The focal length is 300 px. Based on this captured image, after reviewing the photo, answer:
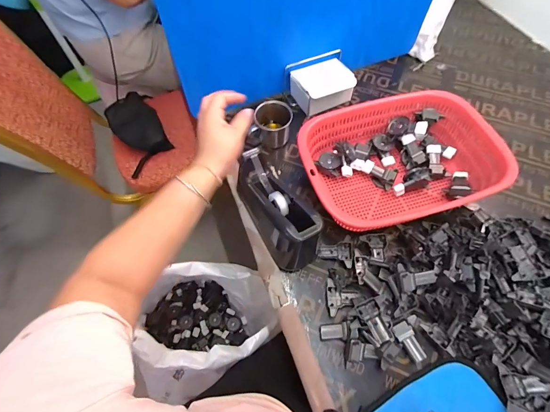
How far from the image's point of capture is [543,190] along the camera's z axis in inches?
23.11

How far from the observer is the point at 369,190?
583 millimetres

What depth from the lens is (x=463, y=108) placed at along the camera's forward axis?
1.812 ft

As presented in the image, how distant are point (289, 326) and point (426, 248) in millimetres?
257

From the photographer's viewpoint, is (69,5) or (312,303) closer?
(312,303)

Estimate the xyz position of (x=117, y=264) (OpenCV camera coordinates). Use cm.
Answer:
(-18.4, 6.8, 35.0)

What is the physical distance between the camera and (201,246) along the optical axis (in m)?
1.441

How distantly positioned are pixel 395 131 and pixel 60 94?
3.171ft

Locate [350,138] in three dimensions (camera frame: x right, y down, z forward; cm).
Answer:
(15.6, -13.9, 62.5)

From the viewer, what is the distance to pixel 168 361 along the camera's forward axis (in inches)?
23.39

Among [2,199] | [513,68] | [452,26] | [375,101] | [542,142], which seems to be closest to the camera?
[375,101]

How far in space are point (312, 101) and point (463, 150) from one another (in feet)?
1.047

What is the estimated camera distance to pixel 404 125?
0.585 m

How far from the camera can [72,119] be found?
92.2 cm

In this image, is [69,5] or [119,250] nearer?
[119,250]

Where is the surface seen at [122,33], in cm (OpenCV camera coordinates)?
(-50.0, -56.5, 99.3)

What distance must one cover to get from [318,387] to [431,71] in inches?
30.21

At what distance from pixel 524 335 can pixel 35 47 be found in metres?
2.094

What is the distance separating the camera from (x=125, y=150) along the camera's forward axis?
0.996 m

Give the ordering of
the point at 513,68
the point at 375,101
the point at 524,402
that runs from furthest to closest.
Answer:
the point at 513,68
the point at 375,101
the point at 524,402

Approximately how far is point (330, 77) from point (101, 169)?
3.876ft

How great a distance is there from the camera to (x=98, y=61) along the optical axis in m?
1.185

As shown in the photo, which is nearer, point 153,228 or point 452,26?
point 153,228
